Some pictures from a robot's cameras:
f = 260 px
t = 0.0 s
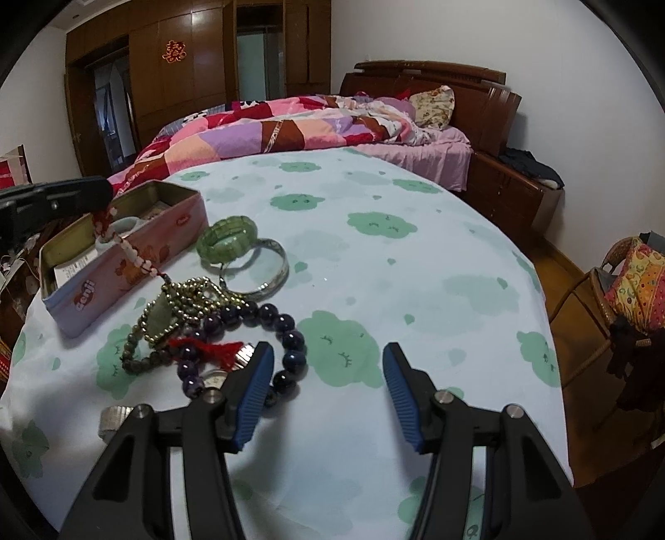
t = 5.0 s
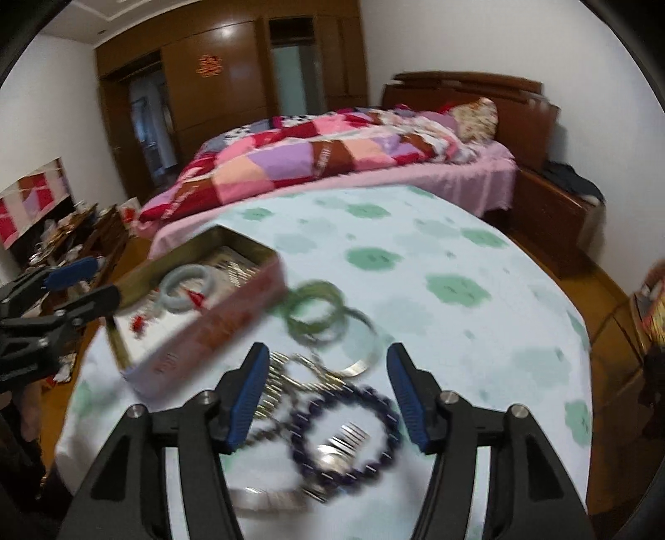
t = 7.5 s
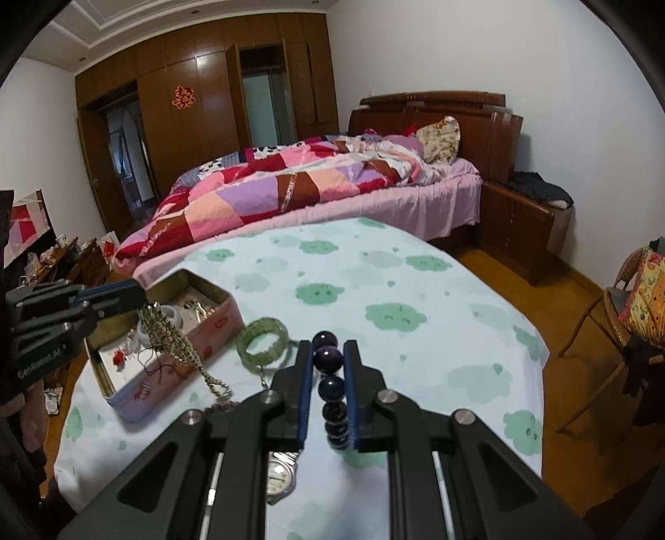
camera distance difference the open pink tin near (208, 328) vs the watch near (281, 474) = 102mm
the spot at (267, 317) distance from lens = 315mm
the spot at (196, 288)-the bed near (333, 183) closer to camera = the spot at (196, 288)
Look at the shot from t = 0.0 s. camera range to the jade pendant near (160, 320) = 160mm
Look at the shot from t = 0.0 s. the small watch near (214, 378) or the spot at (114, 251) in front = the small watch near (214, 378)
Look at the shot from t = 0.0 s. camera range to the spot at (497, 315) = 154mm
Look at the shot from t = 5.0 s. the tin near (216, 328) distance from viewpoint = 216mm
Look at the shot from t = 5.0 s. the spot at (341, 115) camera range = 1229mm
